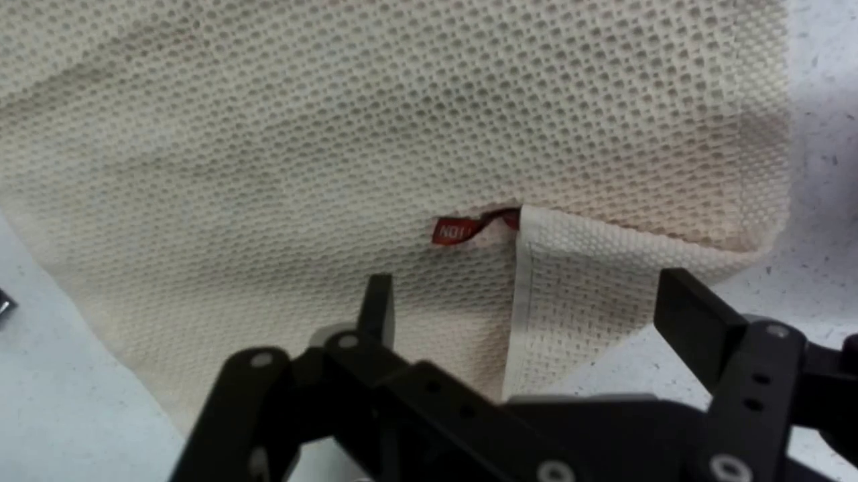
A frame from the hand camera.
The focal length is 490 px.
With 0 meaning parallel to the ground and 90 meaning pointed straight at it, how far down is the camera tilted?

roughly 57 degrees

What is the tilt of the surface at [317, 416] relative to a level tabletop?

roughly 33 degrees

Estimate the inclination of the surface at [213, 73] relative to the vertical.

roughly 88 degrees

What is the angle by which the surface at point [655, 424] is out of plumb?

roughly 12 degrees

